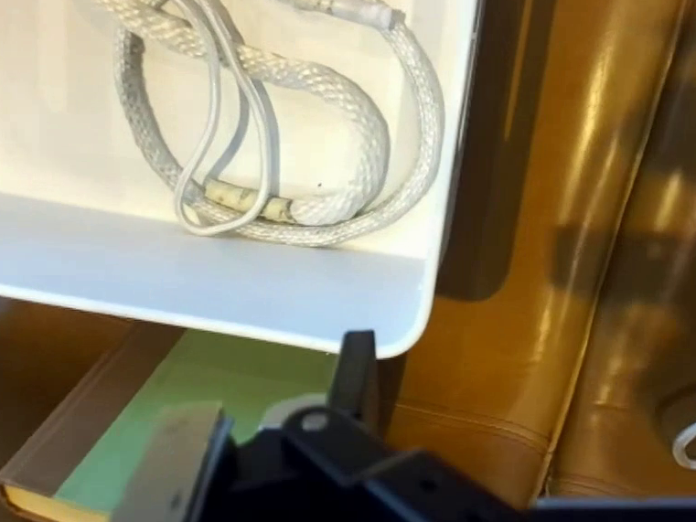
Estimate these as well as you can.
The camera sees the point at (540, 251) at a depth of 42.0 cm.
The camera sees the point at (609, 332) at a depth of 41.3 cm.
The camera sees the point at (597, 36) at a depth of 38.6 cm.
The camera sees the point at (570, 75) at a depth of 39.6 cm.
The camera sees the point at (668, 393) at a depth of 40.6 cm.
